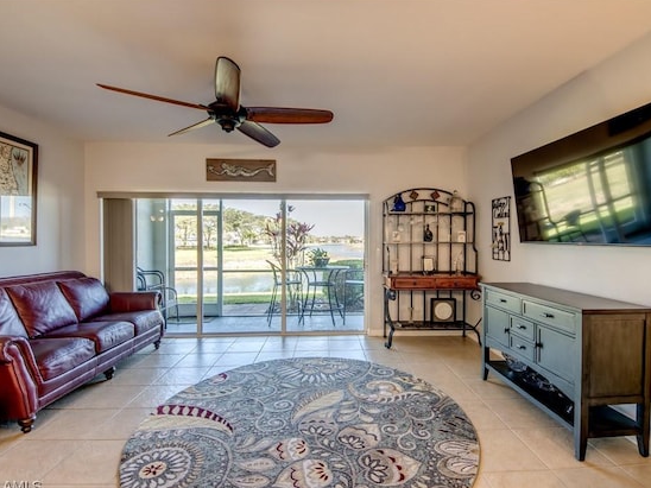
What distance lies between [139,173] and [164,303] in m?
1.85

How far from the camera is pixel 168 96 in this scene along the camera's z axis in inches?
121

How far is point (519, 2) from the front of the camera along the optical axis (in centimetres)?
178

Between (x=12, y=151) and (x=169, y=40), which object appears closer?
(x=169, y=40)

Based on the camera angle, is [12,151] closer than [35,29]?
No

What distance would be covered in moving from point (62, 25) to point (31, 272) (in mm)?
2888

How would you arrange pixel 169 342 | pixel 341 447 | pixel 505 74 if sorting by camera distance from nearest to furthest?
pixel 341 447
pixel 505 74
pixel 169 342

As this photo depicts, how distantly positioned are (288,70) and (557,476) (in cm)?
324

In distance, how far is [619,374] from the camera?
6.39ft

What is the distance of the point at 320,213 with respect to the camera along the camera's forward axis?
4787 mm

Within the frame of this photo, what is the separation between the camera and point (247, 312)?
5287mm

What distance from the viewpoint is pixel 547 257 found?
2.99 m

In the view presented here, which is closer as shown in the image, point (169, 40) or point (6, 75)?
point (169, 40)

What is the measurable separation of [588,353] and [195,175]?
463 centimetres

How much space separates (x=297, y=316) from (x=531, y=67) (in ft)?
13.2

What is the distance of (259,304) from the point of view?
5169 mm

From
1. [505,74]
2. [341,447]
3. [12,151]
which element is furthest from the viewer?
[12,151]

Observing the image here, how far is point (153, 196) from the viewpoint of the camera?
462 cm

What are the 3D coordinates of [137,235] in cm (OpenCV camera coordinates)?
(-266, -11, 480)

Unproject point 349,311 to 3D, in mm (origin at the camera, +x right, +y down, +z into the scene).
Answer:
(385, 1049, 5050)

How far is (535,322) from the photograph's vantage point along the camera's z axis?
2385 millimetres

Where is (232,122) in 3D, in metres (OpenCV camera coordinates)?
(-0.70, -0.91, 2.52)

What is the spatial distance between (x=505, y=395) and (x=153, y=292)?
4.04 metres
